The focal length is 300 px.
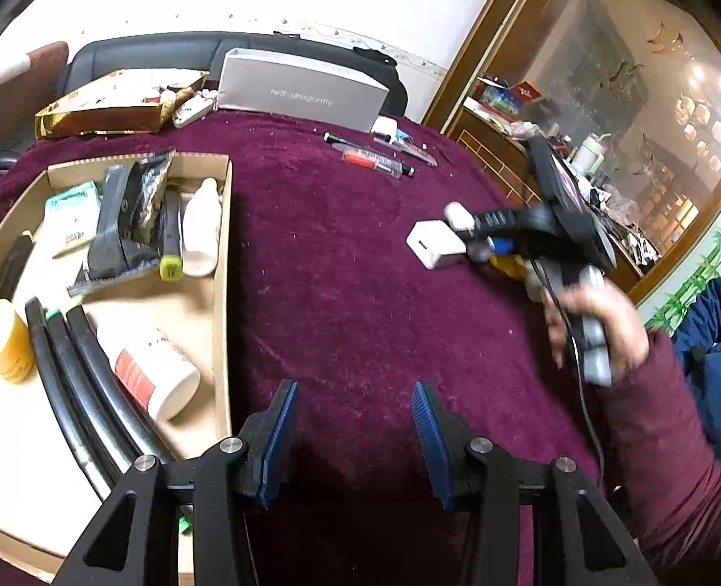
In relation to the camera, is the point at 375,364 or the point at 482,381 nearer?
the point at 375,364

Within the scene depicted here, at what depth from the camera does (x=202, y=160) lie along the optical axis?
21.5 cm

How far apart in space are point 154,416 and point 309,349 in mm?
103

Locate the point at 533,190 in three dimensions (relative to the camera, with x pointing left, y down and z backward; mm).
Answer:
(-643, -390, -939)

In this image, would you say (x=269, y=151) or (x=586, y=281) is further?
(x=269, y=151)

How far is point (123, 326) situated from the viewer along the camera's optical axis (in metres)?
0.109

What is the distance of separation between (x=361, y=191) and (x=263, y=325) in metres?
0.225

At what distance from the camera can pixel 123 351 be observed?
0.102 m

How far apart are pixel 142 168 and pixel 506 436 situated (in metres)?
0.343

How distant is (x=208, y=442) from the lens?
4.81 inches

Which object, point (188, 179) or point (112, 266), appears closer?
point (112, 266)

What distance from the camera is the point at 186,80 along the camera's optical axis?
0.400 metres

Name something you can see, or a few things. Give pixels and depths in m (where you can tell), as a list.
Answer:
- shiny gold box [102, 106]
- shallow cardboard tray [222, 294]: 0.142 m
- crinkled dark foil pouch [127, 211]: 0.145 m
- squat yellow jar [2, 341]
- small white dropper bottle [200, 231]: 0.175 m
- red label [135, 376]: 0.099 m

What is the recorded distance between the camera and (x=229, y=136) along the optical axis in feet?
1.092

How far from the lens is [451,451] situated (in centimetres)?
7.3

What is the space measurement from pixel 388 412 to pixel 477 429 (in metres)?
0.073

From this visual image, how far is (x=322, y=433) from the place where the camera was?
5.94 inches

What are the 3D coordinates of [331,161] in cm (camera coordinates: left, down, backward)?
(3.7, -17.5, -37.2)
